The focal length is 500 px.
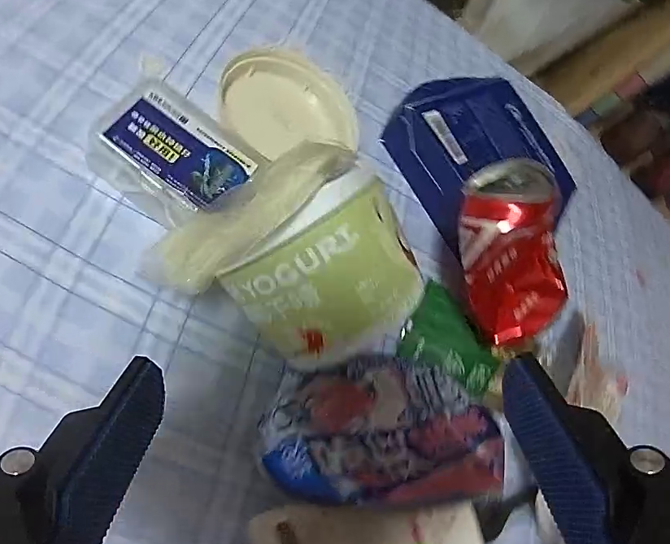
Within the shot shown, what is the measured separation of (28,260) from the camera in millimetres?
184

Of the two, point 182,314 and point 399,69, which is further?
point 399,69

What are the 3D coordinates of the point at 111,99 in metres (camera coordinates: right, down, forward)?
(-0.118, -0.089, 0.233)

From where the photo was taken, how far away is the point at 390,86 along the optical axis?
0.368 m

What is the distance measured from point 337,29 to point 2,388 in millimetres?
338

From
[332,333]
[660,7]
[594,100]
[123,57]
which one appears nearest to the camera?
[332,333]

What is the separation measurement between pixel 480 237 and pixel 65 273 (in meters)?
0.200

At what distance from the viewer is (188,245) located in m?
0.204

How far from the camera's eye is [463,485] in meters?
0.206

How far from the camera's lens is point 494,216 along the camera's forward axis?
24.8 cm

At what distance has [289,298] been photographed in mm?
181

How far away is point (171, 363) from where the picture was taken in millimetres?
204

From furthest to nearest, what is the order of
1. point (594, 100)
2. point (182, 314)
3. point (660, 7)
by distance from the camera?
point (594, 100)
point (660, 7)
point (182, 314)

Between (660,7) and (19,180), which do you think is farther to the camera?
(660,7)

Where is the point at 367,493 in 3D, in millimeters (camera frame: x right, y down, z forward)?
(12, 86, 180)

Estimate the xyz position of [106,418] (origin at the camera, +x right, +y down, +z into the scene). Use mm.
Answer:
(-43, 28, 85)

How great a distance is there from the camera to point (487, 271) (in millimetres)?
269

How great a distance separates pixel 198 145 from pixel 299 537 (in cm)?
17.9

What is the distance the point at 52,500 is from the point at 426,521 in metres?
0.190

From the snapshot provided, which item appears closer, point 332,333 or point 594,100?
point 332,333

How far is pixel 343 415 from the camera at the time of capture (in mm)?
210

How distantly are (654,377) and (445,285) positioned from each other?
12.00 inches

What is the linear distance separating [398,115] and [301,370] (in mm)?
182
